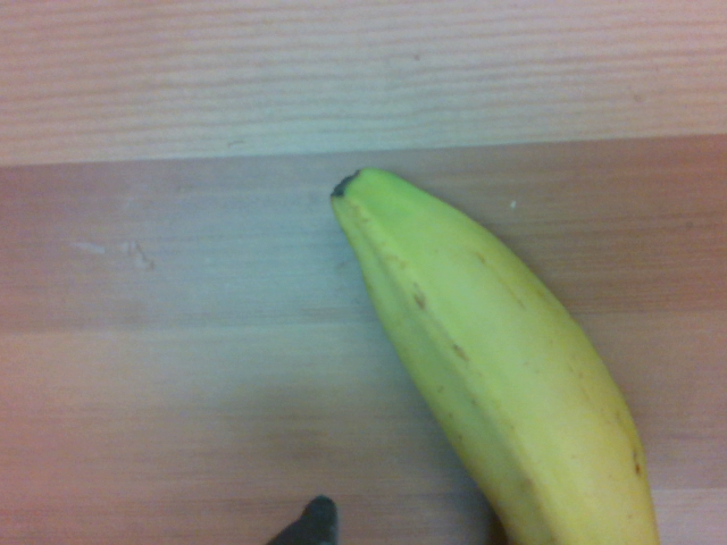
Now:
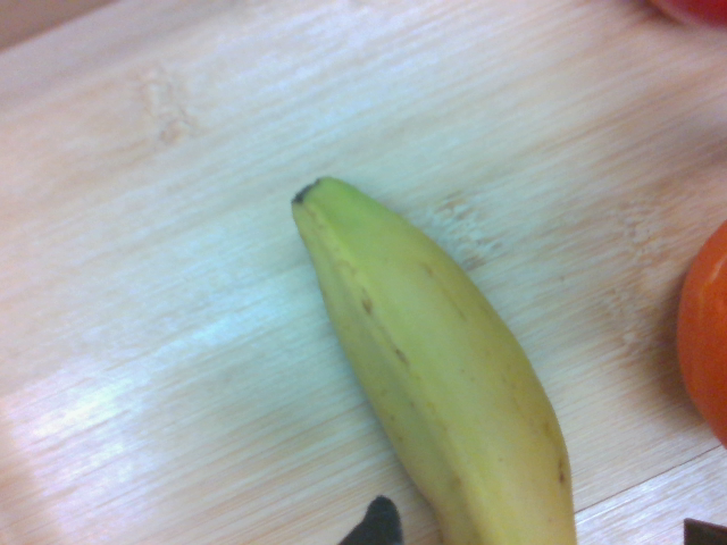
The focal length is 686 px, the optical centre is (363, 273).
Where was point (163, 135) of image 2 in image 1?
out of view
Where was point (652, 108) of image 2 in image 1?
out of view
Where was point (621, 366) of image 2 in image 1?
out of view
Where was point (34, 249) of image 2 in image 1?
out of view
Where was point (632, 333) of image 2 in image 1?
out of view
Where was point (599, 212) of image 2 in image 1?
out of view
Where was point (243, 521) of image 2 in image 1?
out of view
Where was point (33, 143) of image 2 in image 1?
out of view
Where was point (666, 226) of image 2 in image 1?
out of view
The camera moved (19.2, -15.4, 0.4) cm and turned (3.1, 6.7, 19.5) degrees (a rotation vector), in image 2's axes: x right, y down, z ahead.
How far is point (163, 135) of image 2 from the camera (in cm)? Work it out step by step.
In image 1: out of view, so can't triangulate
Depth by eye ≈ 16.7 cm
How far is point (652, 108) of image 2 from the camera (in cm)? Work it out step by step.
In image 1: out of view, so can't triangulate
Depth by eye ≈ 17.7 cm
